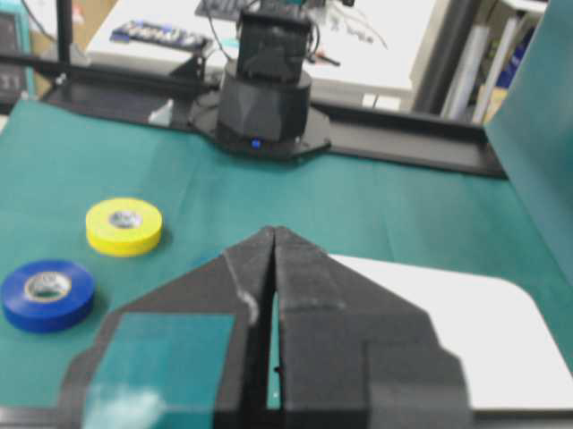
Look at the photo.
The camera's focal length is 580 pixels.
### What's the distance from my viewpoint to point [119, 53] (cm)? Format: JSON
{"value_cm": 116.7}

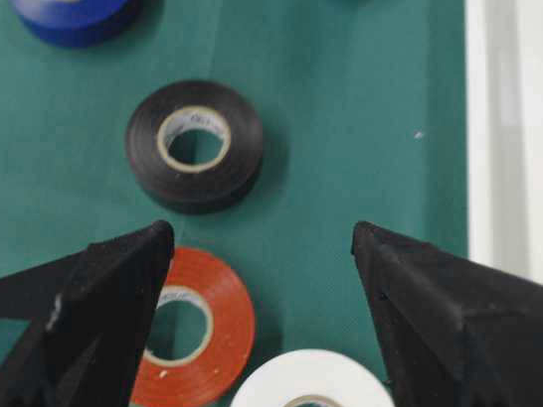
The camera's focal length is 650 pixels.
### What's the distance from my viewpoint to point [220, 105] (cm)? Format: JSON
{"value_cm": 33.1}

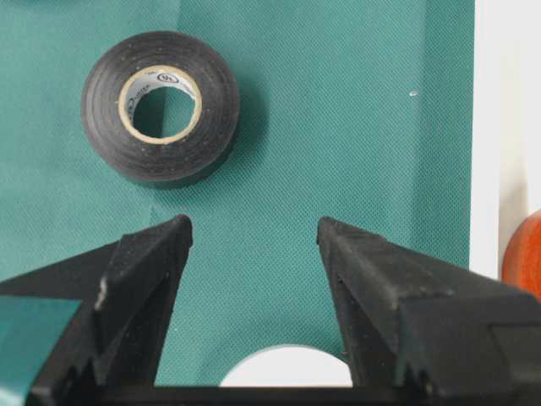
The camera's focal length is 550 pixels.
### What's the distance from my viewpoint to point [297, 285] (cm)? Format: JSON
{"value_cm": 24.9}

